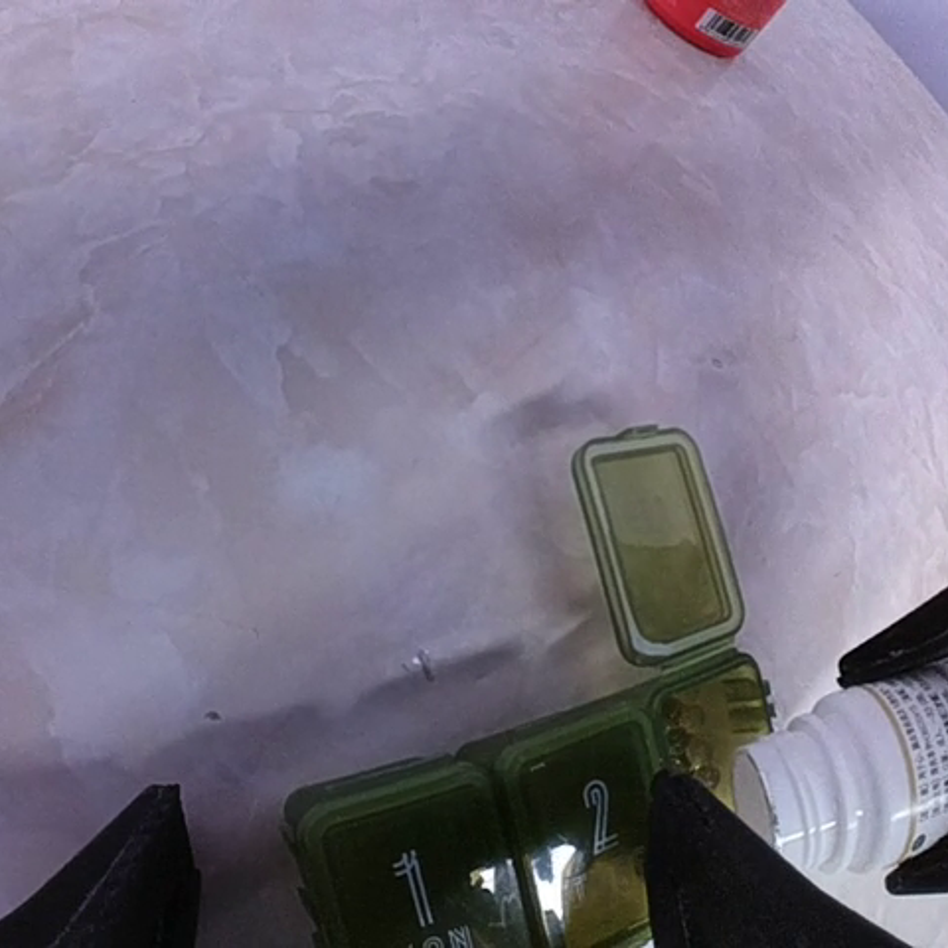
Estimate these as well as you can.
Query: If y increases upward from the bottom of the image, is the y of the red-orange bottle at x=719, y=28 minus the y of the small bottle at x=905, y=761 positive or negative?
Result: positive
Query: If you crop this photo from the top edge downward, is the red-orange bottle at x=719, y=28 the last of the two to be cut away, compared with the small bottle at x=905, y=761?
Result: no
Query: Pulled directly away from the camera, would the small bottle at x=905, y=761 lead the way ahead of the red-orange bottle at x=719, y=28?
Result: no
